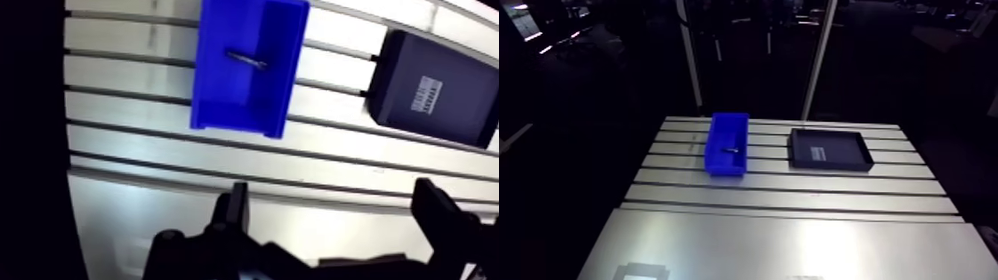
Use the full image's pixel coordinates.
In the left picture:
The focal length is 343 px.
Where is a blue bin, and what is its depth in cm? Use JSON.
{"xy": [237, 121], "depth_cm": 40.7}
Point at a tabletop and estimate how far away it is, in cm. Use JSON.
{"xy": [342, 152], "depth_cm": 47.4}
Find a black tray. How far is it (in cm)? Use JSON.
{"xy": [471, 112], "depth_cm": 45.1}
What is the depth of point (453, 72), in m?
0.419
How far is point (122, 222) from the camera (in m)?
0.493
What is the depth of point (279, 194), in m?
0.500
